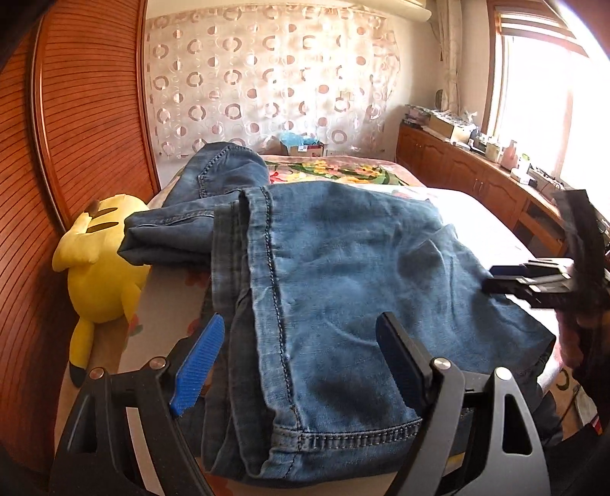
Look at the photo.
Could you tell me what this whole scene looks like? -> This is a bedroom with blue jeans spread on the bed in front of a black gripper, and a second black gripper is held at the right. A yellow plush toy sits on the left beside a wooden slatted door, and wooden cabinets topped with assorted items run under a bright window on the right. A patterned curtain with circles hangs on the far side of the room.
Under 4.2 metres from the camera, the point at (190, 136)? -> Yes
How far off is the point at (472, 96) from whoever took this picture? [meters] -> 1.310 metres
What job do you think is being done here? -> It looks like a pair of jeans is being folded on a bed.
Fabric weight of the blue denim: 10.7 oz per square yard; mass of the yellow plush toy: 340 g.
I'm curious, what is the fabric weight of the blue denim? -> The blue denim has a fabric weight of 10.7 oz per square yard.
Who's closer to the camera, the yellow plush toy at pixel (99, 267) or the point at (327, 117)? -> The yellow plush toy at pixel (99, 267)
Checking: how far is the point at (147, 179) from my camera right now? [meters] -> 0.991 metres
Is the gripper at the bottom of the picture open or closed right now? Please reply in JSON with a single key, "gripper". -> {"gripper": "open"}
